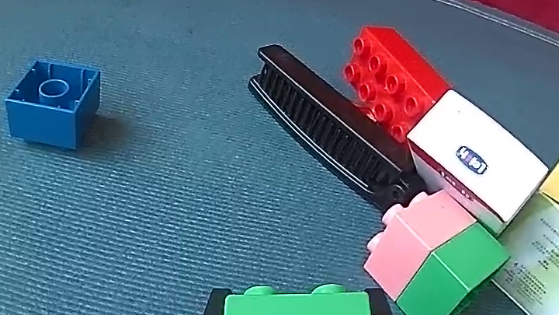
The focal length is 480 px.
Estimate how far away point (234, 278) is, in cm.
16.1
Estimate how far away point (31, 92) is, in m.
0.174
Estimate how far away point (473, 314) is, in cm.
17.7
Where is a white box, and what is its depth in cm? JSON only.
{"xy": [466, 154], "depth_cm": 15.1}
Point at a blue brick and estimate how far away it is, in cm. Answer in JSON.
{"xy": [52, 105], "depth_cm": 17.0}
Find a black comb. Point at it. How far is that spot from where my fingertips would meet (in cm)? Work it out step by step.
Where the fingertips would meet: at (290, 305), depth ≈ 13.1 cm
Black comb: at (354, 147), depth ≈ 20.1 cm
Forward = object depth − fingertip depth = 20.1 − 13.1 = 7.0 cm
Right of the fingertips ≈ 2.7 cm
Down from the fingertips ≈ -4.9 cm
Straight-line distance = √(forward² + right² + down²) = √(7.0² + 2.7² + (-4.9)²) = 9.0 cm
